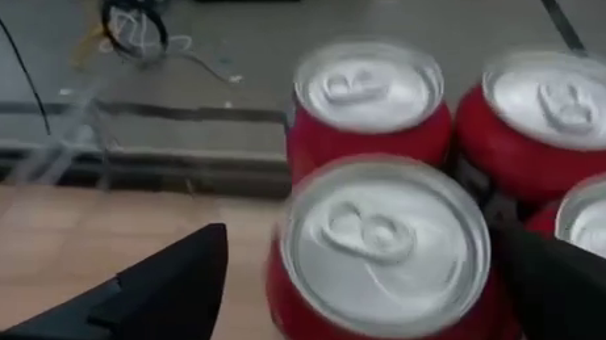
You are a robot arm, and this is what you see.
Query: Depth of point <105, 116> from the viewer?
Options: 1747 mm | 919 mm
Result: 1747 mm
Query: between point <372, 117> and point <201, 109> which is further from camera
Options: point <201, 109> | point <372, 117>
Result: point <201, 109>
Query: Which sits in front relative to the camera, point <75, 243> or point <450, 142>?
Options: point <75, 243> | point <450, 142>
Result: point <450, 142>
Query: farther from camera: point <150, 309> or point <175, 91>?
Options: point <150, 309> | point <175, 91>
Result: point <175, 91>
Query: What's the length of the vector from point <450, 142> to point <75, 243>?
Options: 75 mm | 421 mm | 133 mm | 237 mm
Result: 237 mm
